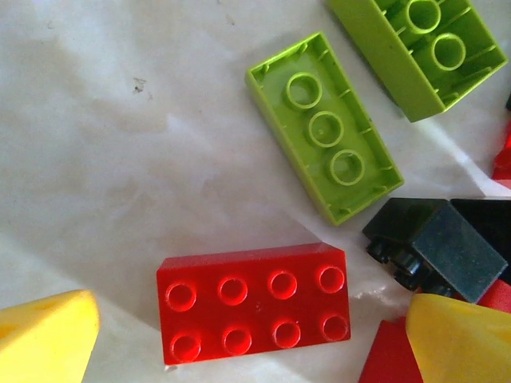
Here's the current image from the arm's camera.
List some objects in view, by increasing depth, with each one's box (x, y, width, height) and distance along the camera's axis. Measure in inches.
black toy brick: [363, 198, 144, 104], 3.9 in
red toy brick: [156, 243, 195, 122], 3.9 in
red toy brick: [477, 279, 34, 35], 4.2 in
green toy brick: [328, 0, 179, 122], 4.3 in
black toy brick: [451, 199, 60, 86], 4.5 in
green toy brick: [245, 33, 158, 192], 4.5 in
red toy brick: [358, 318, 65, 65], 4.7 in
red toy brick: [492, 121, 19, 67], 5.1 in

